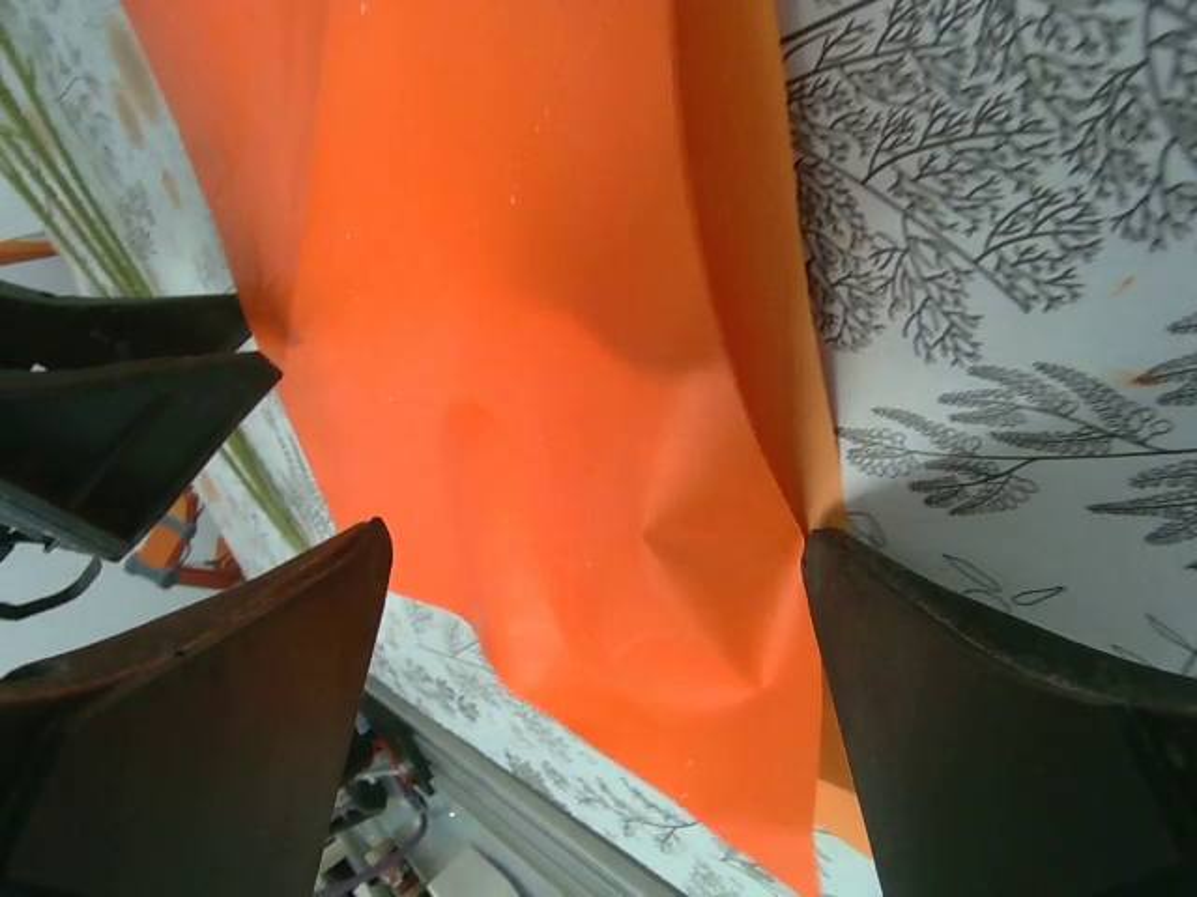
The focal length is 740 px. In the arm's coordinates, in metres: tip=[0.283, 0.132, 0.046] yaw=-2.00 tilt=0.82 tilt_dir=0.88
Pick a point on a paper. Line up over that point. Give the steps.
Paper: at (524, 337)
Going straight down, the gripper lands at: (689, 474)
Offset right in the image ≈ -0.056 m
Offset up in the image ≈ 0.012 m
Image right, in the arm's axes = (cos(yaw), sin(yaw)) = (cos(-2.00), sin(-2.00)) = (-0.416, -0.909)
Image up, in the arm's axes = (-sin(yaw), cos(yaw)) = (0.909, -0.416)
Move = offset right × image right + offset up × image up = -0.056 × (-0.416, -0.909) + 0.012 × (0.909, -0.416) = (0.034, 0.046) m
Target = tip + move = (0.283, 0.132) + (0.034, 0.046) = (0.317, 0.178) m
Length of the move = √(0.034² + 0.046²) = 0.057 m
Lined up before moving (within 0.02 m)? 0.057 ≥ 0.02, so no
